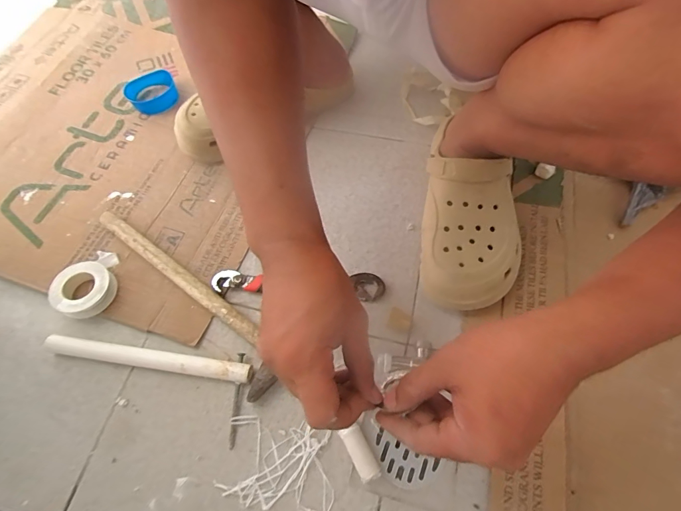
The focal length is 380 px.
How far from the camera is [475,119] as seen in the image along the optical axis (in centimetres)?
41.2

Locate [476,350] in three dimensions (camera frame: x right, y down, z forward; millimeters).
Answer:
(87, 61, 241)

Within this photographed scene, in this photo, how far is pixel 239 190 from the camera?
0.292m

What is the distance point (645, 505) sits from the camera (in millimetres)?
349

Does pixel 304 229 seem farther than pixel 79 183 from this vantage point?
No

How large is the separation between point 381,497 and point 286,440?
0.109 metres

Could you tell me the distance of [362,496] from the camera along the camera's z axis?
37.2cm

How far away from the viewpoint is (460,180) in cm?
42.6

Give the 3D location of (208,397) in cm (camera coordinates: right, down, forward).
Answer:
(-14.3, 15.5, 42.0)

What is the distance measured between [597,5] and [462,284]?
0.284 m

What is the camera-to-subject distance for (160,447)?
15.89 inches

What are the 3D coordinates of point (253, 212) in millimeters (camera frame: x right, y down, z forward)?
(-65, -32, 285)

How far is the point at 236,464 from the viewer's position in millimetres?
389

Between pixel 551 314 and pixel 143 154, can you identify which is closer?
pixel 551 314

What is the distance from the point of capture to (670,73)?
14.1 centimetres

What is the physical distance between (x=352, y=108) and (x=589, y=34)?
486 mm

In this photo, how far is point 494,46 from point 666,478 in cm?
42.2

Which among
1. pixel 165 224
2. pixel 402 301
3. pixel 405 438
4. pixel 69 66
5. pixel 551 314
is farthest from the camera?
pixel 69 66

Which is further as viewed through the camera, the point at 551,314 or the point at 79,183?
the point at 79,183

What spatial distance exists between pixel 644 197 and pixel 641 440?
0.984ft

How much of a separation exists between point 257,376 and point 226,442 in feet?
0.244

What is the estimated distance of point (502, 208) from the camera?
0.440 meters

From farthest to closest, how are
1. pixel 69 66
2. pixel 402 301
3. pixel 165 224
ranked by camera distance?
pixel 69 66
pixel 165 224
pixel 402 301
